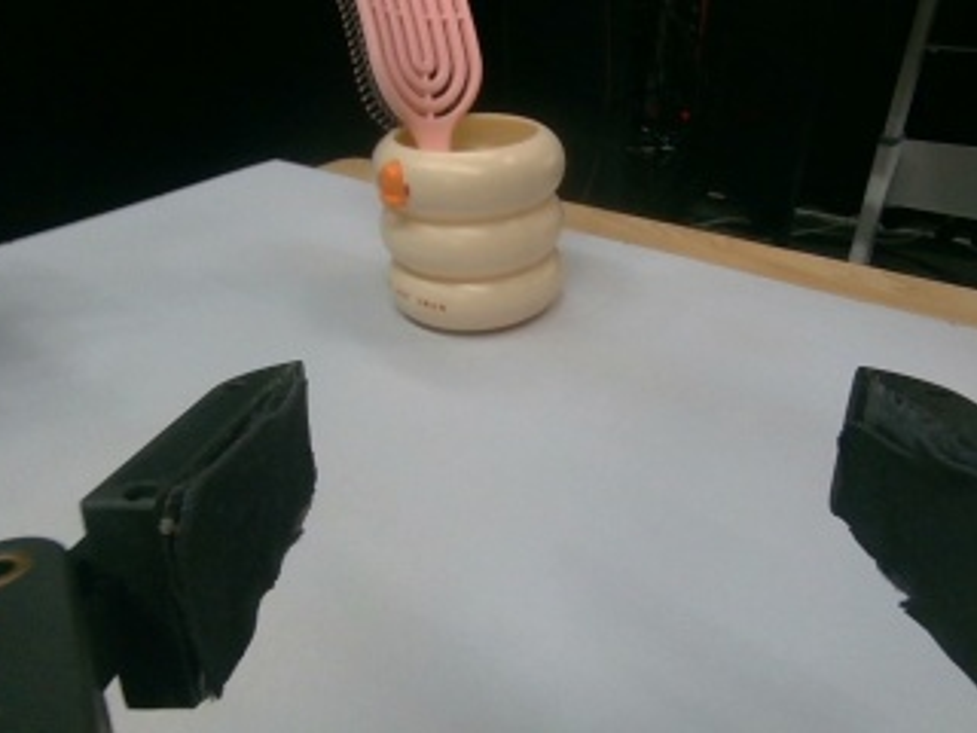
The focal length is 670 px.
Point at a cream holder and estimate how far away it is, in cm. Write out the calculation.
Location: (471, 218)
Edge pixels: (382, 235), (561, 211)
Apparent span = sqrt((561 - 382)^2 + (235 - 211)^2) = 181 px
Real span: about 9.7 cm
Distance = focal length * real span / apparent span = 670 * 9.7 / 181 = 35.9 cm
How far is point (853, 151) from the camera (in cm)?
181.8
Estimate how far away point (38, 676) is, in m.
0.050
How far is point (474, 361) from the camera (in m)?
0.348
